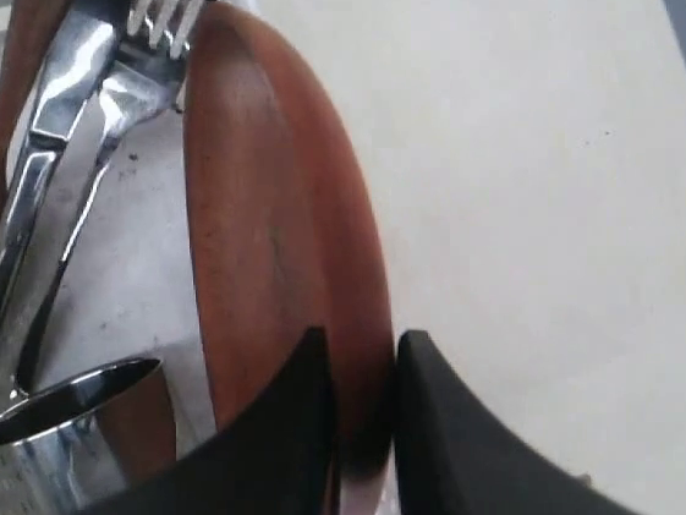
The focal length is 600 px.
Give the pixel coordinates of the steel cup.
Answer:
(71, 423)

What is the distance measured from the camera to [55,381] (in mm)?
242

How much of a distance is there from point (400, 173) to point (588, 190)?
0.108 metres

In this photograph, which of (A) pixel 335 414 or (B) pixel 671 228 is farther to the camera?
(B) pixel 671 228

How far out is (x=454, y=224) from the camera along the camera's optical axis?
29.4 cm

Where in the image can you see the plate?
(265, 234)

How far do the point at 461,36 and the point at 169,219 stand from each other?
0.532 ft

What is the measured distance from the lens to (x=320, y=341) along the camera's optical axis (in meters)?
0.109

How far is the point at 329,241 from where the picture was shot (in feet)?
0.332

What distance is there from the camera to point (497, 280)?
0.304 m

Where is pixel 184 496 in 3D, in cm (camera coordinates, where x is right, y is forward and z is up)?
(-1.6, 6.2, -2.4)

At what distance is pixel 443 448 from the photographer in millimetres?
76

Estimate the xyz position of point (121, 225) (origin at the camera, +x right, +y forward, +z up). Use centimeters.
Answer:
(-8.9, 24.5, 1.3)

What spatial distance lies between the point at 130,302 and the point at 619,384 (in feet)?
0.835

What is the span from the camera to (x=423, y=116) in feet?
0.932

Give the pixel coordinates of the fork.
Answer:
(175, 1)

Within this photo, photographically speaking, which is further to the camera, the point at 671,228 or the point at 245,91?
the point at 671,228

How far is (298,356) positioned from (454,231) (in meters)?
0.204

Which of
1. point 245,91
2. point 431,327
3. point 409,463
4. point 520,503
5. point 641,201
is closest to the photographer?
point 520,503

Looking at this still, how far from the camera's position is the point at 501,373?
309 mm
